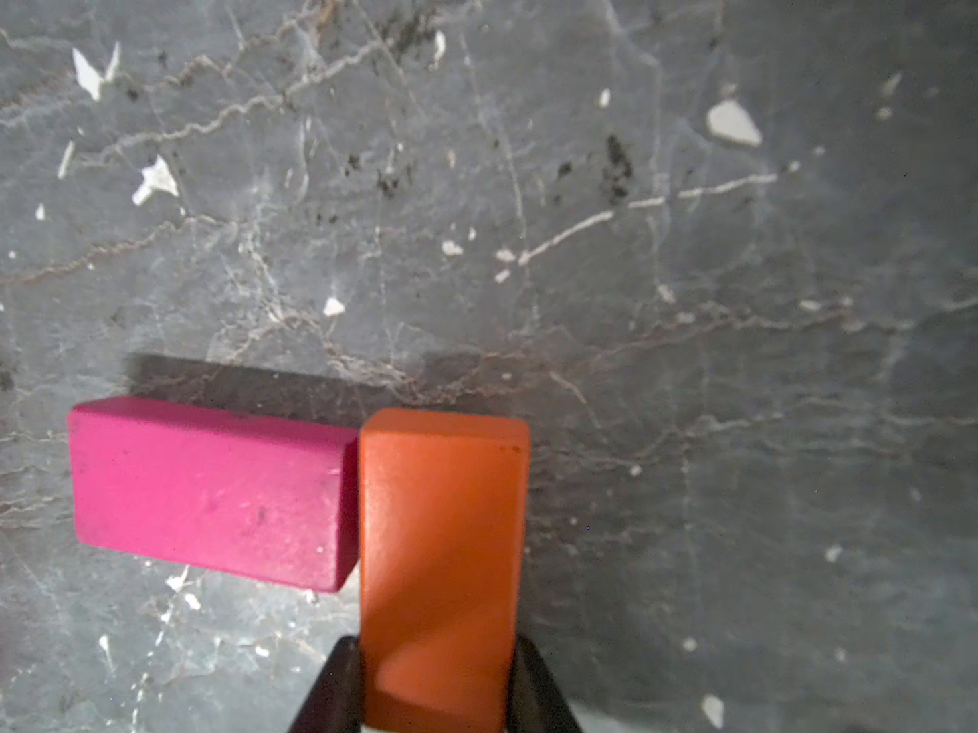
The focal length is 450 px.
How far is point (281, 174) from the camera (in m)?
0.092
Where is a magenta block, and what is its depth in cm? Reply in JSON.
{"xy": [223, 491], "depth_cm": 9.0}
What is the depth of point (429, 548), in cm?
8.0
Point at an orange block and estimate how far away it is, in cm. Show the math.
Position in the image: (442, 463)
Edge pixels: (360, 573), (518, 585)
Span in the image = √((518 - 360)² + (585 - 573)²) = 158 px
Real span ≈ 2.9 cm
Depth = focal length × real span / span in the image = 450 × 2.9 / 158 = 8.3 cm
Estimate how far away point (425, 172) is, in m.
0.087
